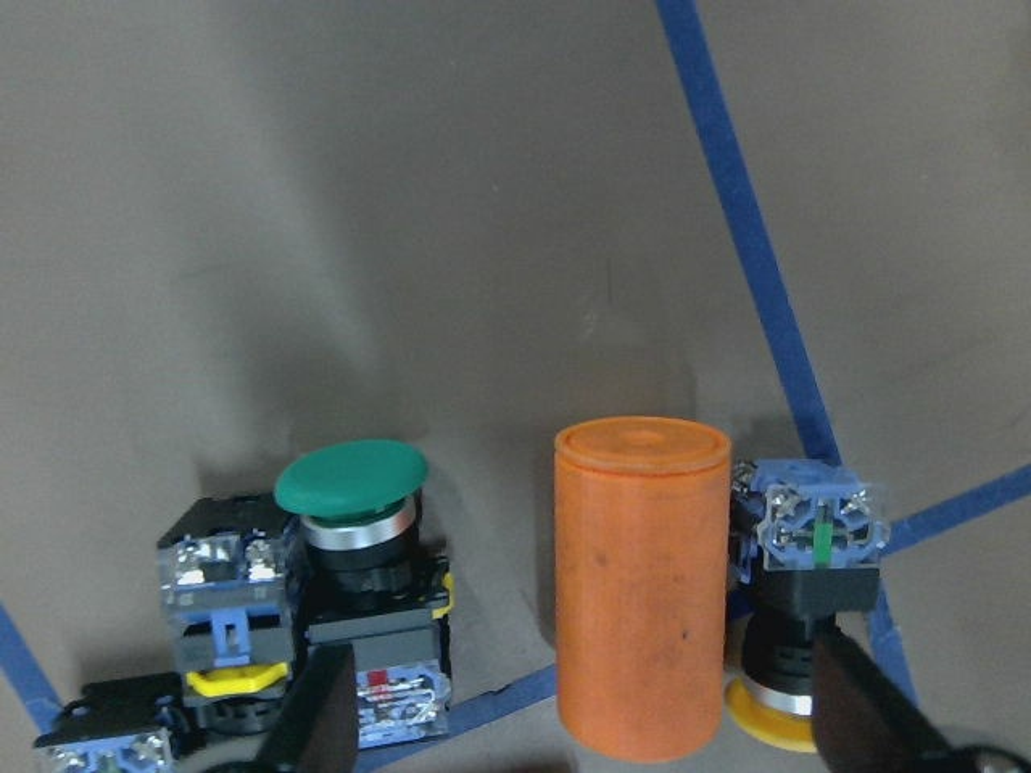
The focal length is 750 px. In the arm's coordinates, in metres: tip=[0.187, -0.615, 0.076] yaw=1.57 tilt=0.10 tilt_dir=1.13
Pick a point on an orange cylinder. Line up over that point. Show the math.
Orange cylinder: at (640, 586)
Spot straight below the gripper: (552, 577)
Offset right in the image ≈ 0.021 m
Offset up in the image ≈ 0.003 m
Image right, in the arm's axes = (cos(yaw), sin(yaw)) = (cos(1.57), sin(1.57)) = (0.001, 1.000)
Image up, in the arm's axes = (-sin(yaw), cos(yaw)) = (-1.000, 0.001)
Move = offset right × image right + offset up × image up = 0.021 × (0.001, 1.000) + 0.003 × (-1.000, 0.001) = (-0.003, 0.021) m
Goal = tip + move = (0.187, -0.615) + (-0.003, 0.021) = (0.184, -0.594) m
Distance to move = √((-0.003)² + 0.021²) = 0.021 m
Lined up before moving (within 0.02 m)? 0.021 ≥ 0.02, so no
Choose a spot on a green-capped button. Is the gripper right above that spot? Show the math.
Green-capped button: at (351, 482)
Spot straight below the gripper: (552, 577)
Offset right in the image ≈ -0.051 m
Offset up in the image ≈ 0.030 m
Image right, in the arm's axes = (cos(yaw), sin(yaw)) = (cos(1.57), sin(1.57)) = (0.001, 1.000)
Image up, in the arm's axes = (-sin(yaw), cos(yaw)) = (-1.000, 0.001)
Move = offset right × image right + offset up × image up = -0.051 × (0.001, 1.000) + 0.030 × (-1.000, 0.001) = (-0.030, -0.051) m
Goal = tip + move = (0.187, -0.615) + (-0.030, -0.051) = (0.157, -0.666) m
Distance to move = √((-0.030)² + (-0.051)²) = 0.059 m
Lined up (within 0.02 m)? 0.059 ≥ 0.02, so no
